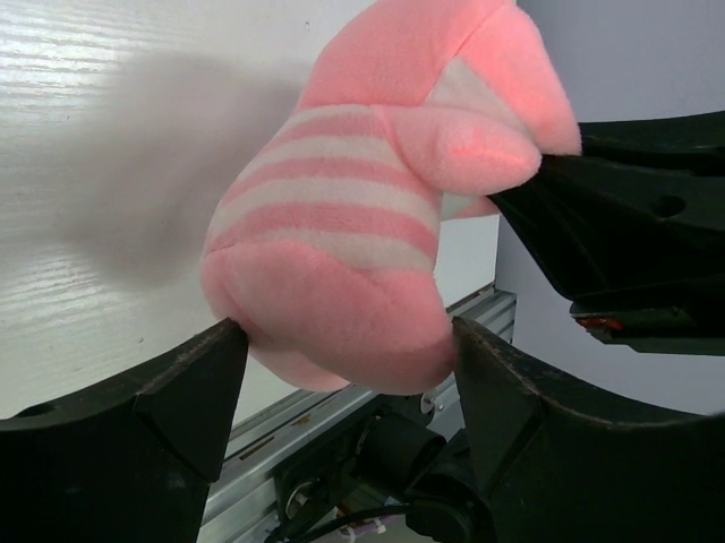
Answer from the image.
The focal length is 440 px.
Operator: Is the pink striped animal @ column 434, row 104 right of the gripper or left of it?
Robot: right
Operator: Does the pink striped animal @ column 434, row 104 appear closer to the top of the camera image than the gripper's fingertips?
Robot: yes
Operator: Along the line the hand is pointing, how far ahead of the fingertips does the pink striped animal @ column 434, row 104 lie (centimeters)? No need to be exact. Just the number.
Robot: 4
